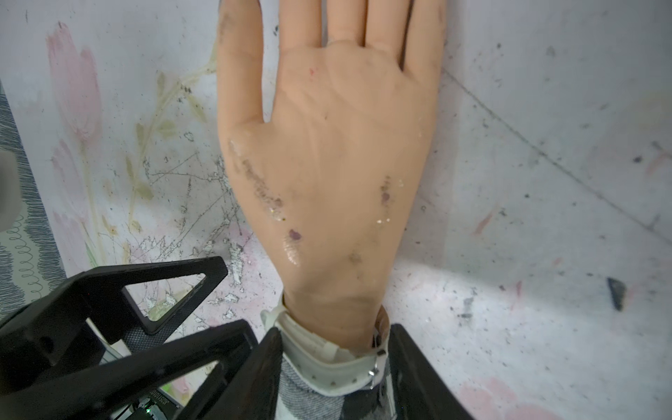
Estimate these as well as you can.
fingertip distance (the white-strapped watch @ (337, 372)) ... 1.0 cm.
